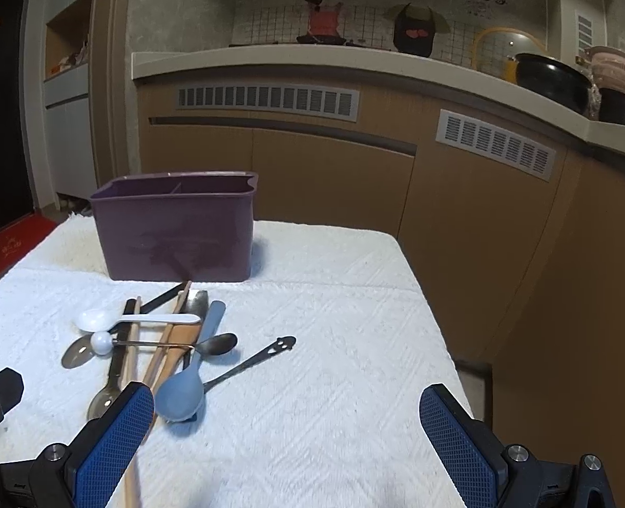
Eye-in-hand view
<question>depth of the point at <445, 297>
Report lengths in centimeters.</question>
<answer>It's about 81.6 cm away.</answer>
<question>From where the camera sits, does the point at <183, 91> lie nearer than the point at <318, 79>? Yes or no?</question>
<answer>no</answer>
<question>From this vantage point, how far off is the point at <266, 88> in centimeters?</question>
<answer>The depth is 76.3 cm.</answer>
<question>Range to the point at <335, 72> in centimeters?</question>
<answer>Maybe 68.1 cm.</answer>
<question>Length of the straight line joining the point at <266, 88> and the point at <183, 91> in centimeters?</question>
<answer>They're about 30.8 cm apart.</answer>
<question>How far off is the point at <335, 72> from the point at <168, 258> in centimeters?</question>
<answer>I'd say 61.4 cm.</answer>
<question>From where this photo was taken, how far away is the point at <331, 38> in centimeters?</question>
<answer>It's 112.3 cm away.</answer>
<question>What's the 3D distance the point at <445, 297> to the point at <331, 38> in centimeters?</question>
<answer>Somewhere around 111.4 cm.</answer>
